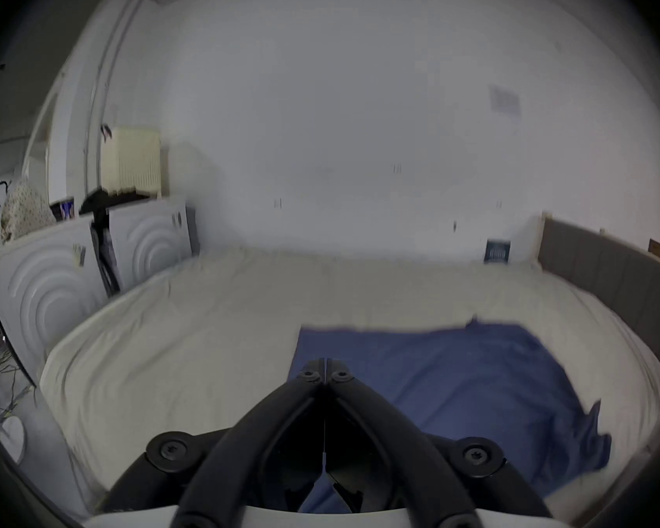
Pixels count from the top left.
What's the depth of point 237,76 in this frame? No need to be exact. about 953 millimeters
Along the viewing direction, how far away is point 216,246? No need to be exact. about 1345 millimeters
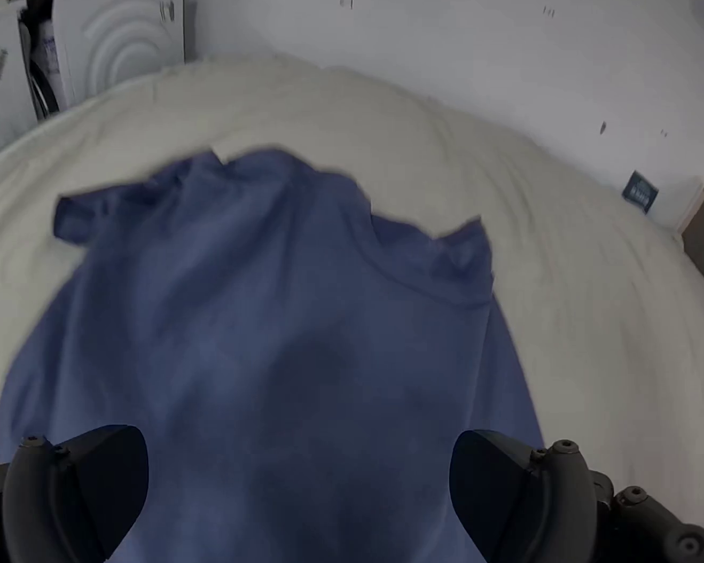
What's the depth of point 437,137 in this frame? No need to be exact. about 511 millimeters
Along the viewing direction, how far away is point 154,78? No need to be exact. about 535 millimeters
